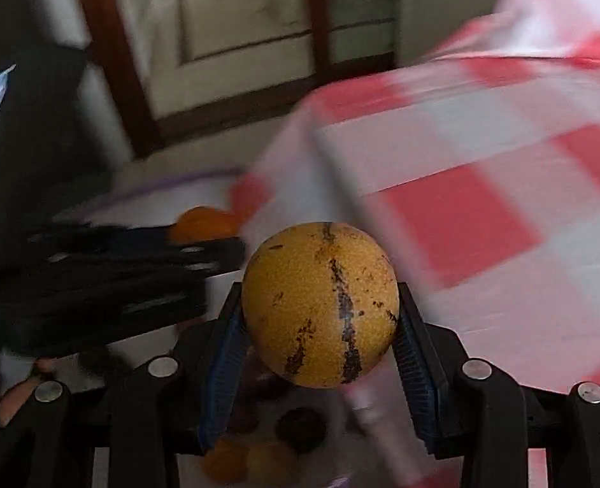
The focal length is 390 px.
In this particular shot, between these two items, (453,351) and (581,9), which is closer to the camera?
(453,351)

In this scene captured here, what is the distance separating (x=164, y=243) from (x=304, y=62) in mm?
1726

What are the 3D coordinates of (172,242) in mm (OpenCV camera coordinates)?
(-74, 0, 221)

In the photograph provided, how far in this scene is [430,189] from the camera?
0.17 meters

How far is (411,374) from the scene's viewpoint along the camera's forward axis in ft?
0.29

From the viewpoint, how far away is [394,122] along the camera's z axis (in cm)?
20.4

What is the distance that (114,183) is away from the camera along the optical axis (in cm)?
129.6

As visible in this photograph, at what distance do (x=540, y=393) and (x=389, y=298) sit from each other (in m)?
0.05

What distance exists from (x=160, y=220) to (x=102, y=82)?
1027 mm

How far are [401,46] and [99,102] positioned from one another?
1113 mm

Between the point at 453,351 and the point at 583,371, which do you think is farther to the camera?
the point at 583,371

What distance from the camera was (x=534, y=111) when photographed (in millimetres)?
201

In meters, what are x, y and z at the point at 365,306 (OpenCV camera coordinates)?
(0.016, 0.016, 0.095)

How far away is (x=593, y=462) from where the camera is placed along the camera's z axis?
47mm

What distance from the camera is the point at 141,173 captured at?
1312 millimetres

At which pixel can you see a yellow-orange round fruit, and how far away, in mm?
[320, 302], 94 mm

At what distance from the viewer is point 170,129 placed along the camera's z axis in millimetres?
1461

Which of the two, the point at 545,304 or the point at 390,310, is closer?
the point at 390,310
